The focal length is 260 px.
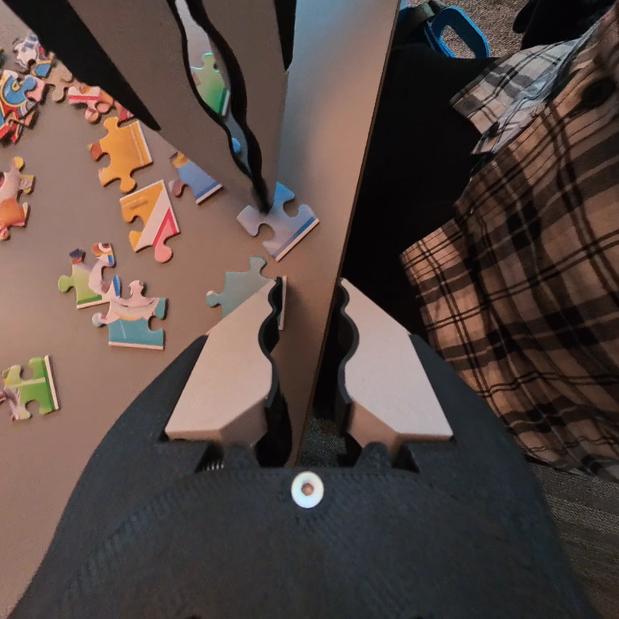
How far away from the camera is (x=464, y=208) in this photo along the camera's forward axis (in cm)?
22.9

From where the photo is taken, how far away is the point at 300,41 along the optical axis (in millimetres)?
163

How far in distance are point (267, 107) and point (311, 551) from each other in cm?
14.6

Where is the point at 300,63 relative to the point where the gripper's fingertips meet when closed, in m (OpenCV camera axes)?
(-0.005, -0.138, 0.011)

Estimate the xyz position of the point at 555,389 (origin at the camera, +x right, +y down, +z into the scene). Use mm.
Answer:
(210, 68, 222)

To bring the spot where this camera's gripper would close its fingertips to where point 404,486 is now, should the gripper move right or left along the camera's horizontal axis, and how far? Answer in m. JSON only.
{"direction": "right", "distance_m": 0.018}

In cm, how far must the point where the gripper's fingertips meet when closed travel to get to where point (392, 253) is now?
16.5

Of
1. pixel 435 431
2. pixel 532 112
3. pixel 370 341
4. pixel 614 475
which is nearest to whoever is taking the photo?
pixel 435 431

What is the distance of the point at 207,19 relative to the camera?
8.7cm

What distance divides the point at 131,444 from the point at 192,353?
0.101 feet

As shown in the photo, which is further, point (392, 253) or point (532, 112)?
point (392, 253)

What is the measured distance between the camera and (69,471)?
16.9cm

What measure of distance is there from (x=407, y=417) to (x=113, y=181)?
0.224 m

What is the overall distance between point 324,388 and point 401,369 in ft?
0.803

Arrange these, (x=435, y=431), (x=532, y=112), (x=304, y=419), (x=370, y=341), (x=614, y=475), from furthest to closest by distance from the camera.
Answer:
(x=614, y=475)
(x=532, y=112)
(x=304, y=419)
(x=370, y=341)
(x=435, y=431)

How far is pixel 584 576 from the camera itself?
72.8cm

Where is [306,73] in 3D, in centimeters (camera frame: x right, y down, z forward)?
(-0.2, -14.7, 16.2)

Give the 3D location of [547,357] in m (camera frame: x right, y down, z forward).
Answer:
(0.181, 0.036, 0.197)

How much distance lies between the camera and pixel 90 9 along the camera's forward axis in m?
0.074

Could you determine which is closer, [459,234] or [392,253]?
[459,234]

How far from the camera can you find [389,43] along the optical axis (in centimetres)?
15.6

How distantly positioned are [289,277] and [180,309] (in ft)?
0.242

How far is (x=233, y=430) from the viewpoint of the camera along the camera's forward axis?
64mm

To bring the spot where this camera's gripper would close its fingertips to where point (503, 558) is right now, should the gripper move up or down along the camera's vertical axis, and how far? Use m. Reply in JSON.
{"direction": "down", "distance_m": 0.055}

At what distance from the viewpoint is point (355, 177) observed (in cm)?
15.5

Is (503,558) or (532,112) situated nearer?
(503,558)

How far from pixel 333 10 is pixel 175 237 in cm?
17.2
